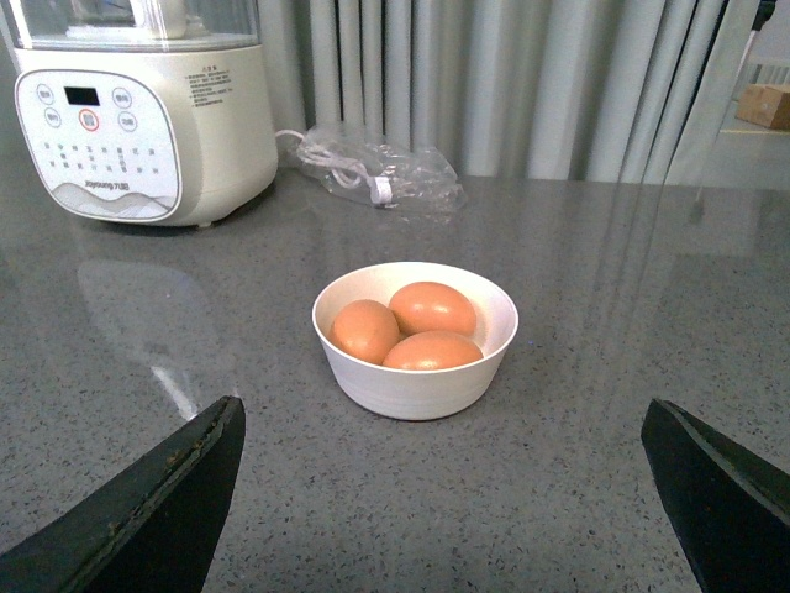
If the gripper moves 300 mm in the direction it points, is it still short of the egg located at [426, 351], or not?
No.
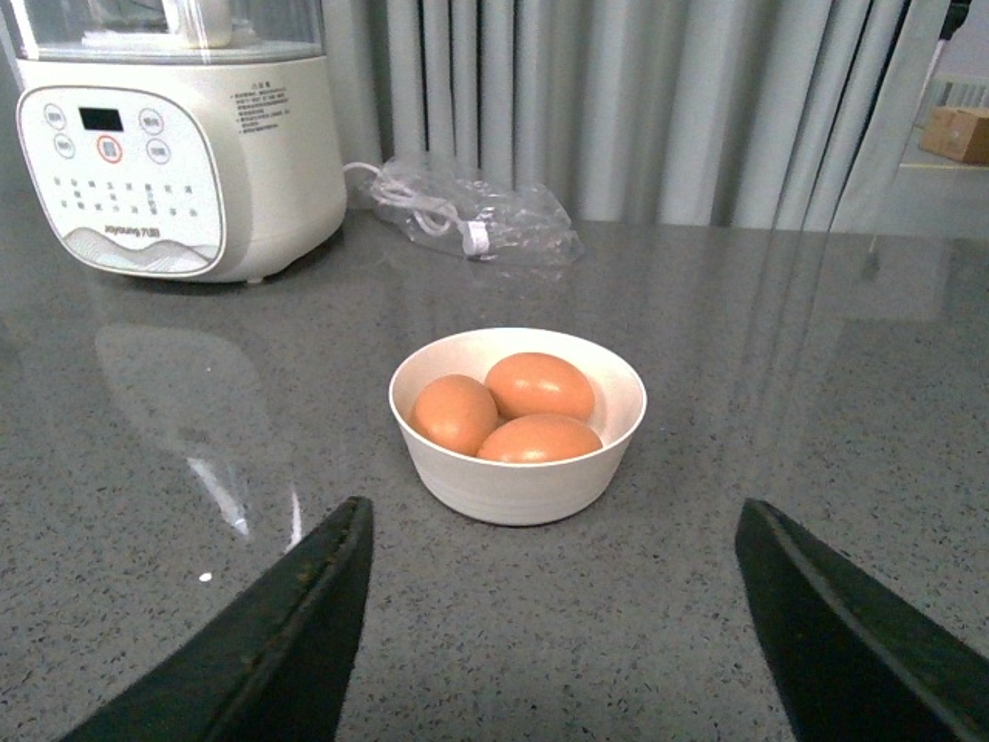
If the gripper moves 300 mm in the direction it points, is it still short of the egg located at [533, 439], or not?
No.
